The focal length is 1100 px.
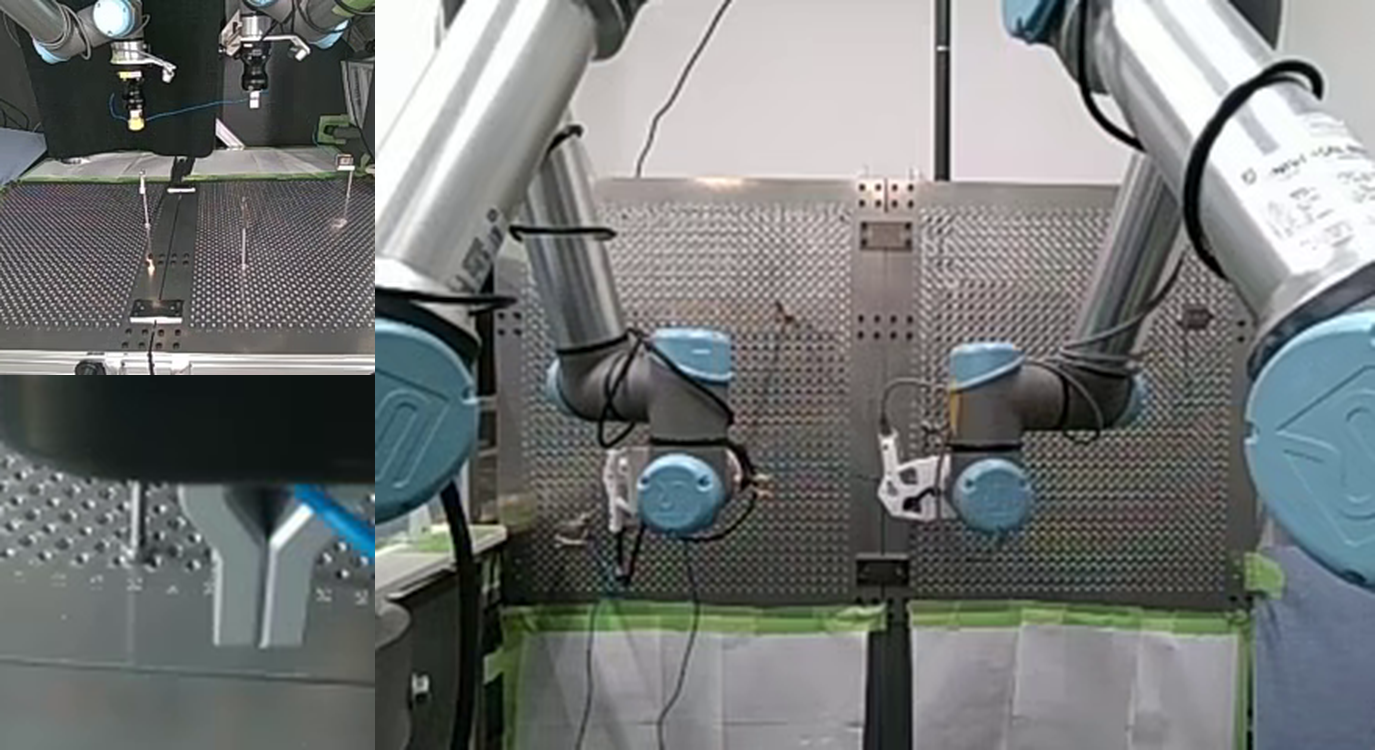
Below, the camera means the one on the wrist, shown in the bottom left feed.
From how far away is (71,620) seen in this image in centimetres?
56.0

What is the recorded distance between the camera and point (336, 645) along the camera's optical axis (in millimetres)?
559

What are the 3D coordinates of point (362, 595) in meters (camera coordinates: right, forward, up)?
(0.092, 0.582, -0.017)

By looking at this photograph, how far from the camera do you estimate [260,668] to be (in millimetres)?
547

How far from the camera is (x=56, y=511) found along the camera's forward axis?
60.9 cm

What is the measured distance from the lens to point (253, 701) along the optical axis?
534mm

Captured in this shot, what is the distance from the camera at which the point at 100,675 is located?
0.539m

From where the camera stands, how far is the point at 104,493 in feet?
2.043

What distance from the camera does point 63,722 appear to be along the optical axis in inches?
20.45

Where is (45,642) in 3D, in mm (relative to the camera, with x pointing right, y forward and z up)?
(-71, 549, -40)

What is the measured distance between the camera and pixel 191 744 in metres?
0.516

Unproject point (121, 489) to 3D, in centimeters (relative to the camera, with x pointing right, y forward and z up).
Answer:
(-3.7, 62.4, 4.1)
